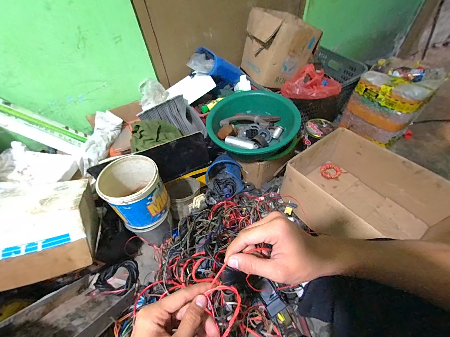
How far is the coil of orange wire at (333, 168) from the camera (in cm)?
98.2
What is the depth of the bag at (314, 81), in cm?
85.3
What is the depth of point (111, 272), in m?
0.731
